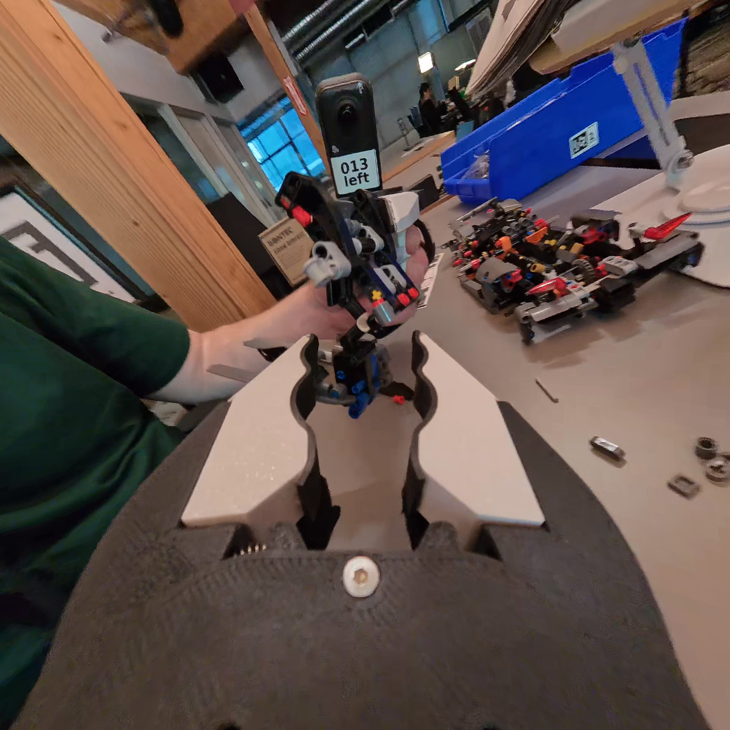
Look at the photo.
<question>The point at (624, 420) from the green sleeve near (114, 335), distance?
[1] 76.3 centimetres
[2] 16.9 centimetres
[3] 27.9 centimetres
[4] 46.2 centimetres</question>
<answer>4</answer>
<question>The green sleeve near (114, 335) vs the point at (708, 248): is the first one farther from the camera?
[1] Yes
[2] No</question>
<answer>1</answer>
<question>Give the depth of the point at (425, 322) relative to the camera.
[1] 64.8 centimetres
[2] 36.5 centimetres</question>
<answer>2</answer>
